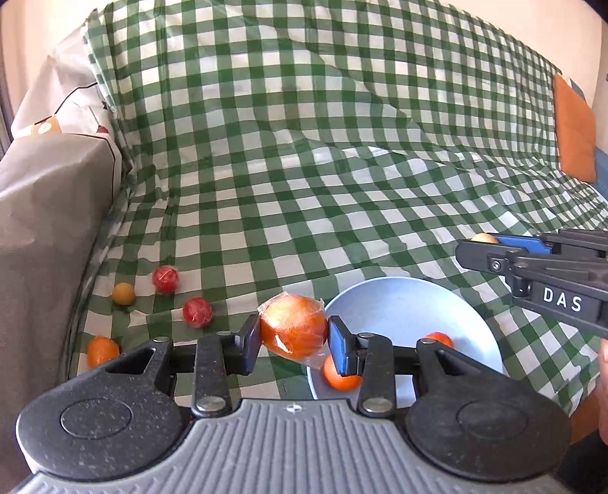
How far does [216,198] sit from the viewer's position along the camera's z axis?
1.451 feet

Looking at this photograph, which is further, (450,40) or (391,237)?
(450,40)

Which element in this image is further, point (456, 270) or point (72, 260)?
point (456, 270)

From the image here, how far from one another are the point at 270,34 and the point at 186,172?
1.054 feet

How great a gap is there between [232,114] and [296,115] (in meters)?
0.128

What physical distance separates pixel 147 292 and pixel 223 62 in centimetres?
44.0

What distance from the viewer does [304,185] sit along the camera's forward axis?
1.567 ft

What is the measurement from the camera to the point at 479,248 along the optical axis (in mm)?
148

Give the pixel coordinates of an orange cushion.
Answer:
[574, 131]

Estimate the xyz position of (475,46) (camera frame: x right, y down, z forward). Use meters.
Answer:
(0.496, -0.576, 0.505)

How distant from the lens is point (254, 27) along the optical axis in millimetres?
417

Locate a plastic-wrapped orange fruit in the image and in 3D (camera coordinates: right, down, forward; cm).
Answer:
(293, 330), at (-0.1, 3.8, 13.7)

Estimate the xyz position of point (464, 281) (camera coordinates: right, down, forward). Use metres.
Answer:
(0.227, 0.038, 0.336)

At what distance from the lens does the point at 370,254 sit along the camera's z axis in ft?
1.208

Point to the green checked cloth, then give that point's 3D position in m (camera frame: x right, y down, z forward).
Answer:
(304, 190), at (0.013, -0.105, 0.467)

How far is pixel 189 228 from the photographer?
38.2 centimetres

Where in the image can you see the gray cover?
[49,213]

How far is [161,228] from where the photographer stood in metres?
0.376

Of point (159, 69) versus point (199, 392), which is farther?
point (159, 69)

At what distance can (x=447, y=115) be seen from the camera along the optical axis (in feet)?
1.923

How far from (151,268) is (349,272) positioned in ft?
0.812
